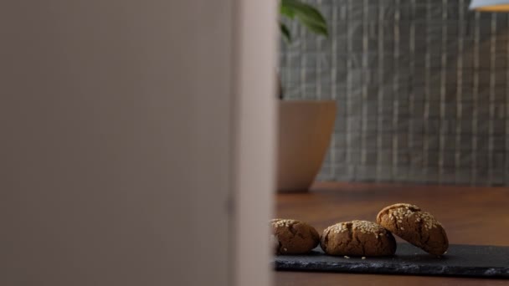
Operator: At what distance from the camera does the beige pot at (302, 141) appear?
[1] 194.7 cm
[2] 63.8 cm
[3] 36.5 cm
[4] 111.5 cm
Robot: 1
